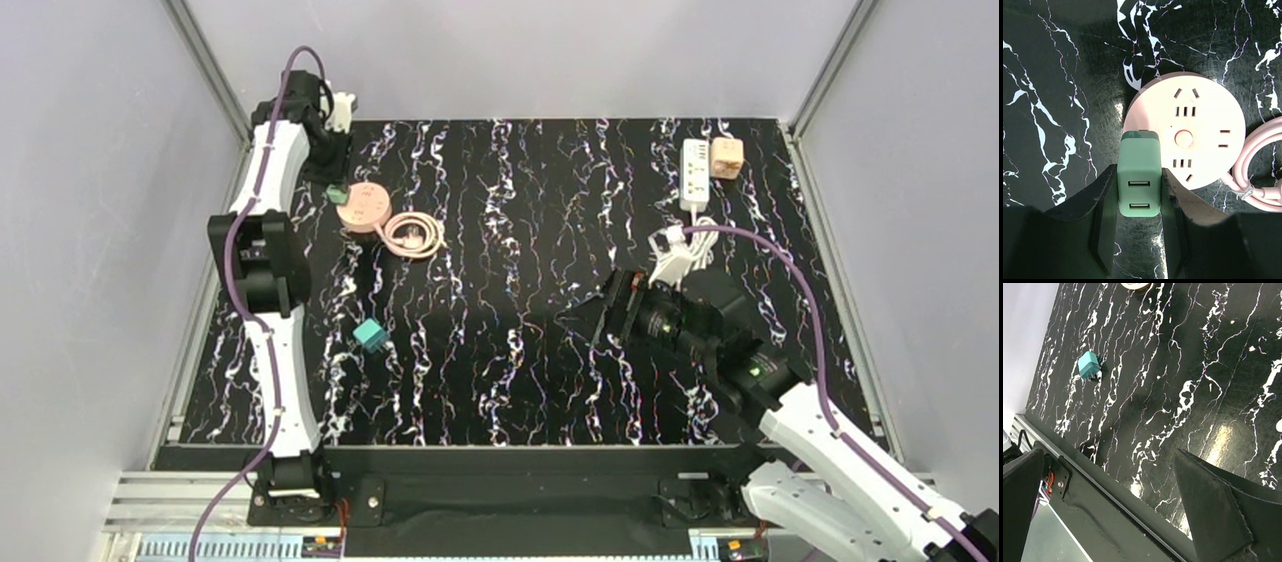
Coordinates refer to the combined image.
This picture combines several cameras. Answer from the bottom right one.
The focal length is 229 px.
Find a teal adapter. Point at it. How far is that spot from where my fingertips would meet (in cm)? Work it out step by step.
Where the fingertips would meet: at (1107, 454), depth ≈ 14.9 cm
Teal adapter: at (1088, 365), depth ≈ 47.8 cm
Forward = object depth − fingertip depth = 47.8 − 14.9 = 32.9 cm
Right of the fingertips ≈ -4.4 cm
Down from the fingertips ≈ -14.5 cm
Straight-line distance = √(forward² + right² + down²) = √(32.9² + (-4.4)² + (-14.5)²) = 36.2 cm
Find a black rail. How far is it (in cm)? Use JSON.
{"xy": [1114, 497], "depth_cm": 42.2}
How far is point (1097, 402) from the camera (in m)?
0.480
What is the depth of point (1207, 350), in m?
0.318
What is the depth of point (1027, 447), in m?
0.657
